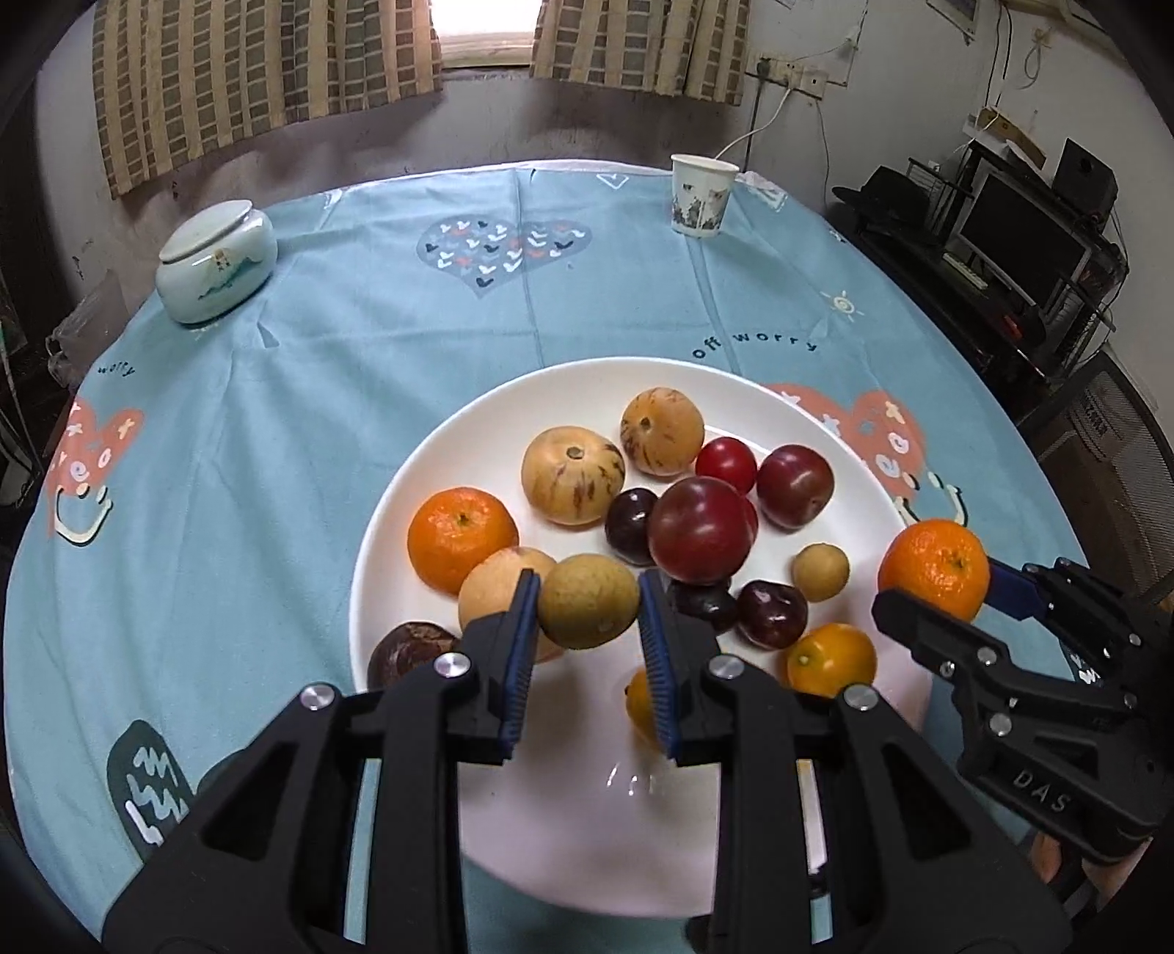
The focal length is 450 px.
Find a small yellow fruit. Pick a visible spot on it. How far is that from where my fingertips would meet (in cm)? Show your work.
Where the fingertips would meet: pixel (585, 583), depth ≈ 13.1 cm
Small yellow fruit: pixel (662, 425), depth ≈ 20.5 cm
Forward = object depth − fingertip depth = 20.5 − 13.1 = 7.4 cm
Right of the fingertips ≈ 3.5 cm
Down from the fingertips ≈ -5.3 cm
Total distance = √(forward² + right² + down²) = √(7.4² + 3.5² + (-5.3)²) = 9.8 cm
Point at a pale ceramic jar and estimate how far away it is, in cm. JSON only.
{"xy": [226, 276], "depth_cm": 27.8}
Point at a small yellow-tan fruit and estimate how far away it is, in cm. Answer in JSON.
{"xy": [588, 601], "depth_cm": 11.1}
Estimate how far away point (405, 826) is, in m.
0.040
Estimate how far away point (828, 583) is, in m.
0.179
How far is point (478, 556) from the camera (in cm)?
16.3
